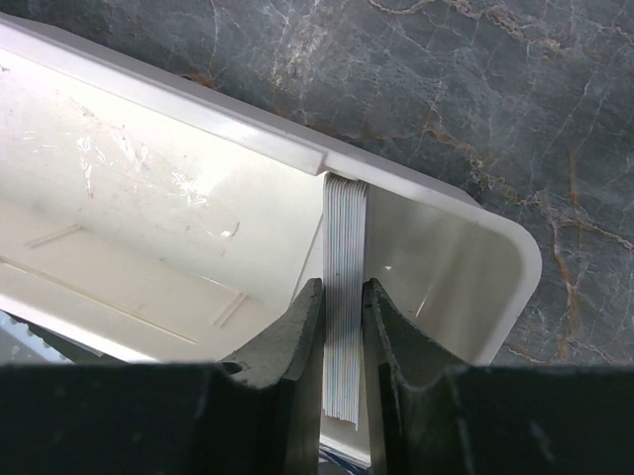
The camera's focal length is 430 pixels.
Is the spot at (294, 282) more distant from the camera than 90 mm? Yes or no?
yes
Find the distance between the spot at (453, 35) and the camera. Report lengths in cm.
The depth is 15.6 cm.
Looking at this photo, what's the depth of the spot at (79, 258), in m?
Estimated at 0.187 m.
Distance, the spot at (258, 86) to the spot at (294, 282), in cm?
~8.5 cm
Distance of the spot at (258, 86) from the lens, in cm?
17.8 cm from the camera.
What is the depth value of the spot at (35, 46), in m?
0.126 m or so.
